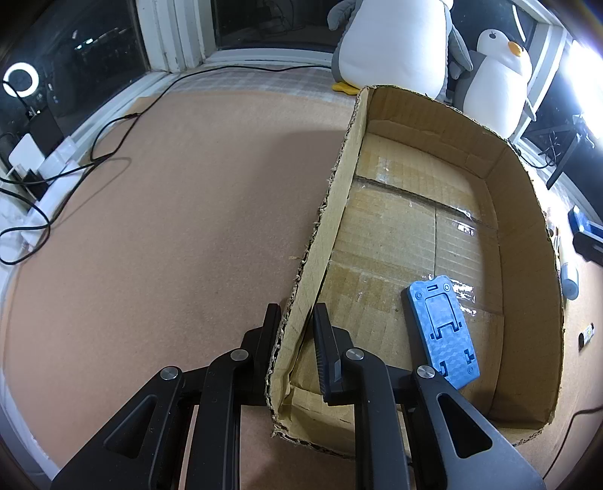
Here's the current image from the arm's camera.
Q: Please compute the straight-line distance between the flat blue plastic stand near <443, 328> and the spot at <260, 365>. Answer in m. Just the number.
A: 0.111
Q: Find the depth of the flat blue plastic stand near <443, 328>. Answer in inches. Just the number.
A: 4.6
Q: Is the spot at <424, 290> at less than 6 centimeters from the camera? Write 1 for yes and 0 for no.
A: 0
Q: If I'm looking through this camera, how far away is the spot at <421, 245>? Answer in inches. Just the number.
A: 6.1
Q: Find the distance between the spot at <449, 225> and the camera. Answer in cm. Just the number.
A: 16.4
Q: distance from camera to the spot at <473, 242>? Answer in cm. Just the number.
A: 15.7
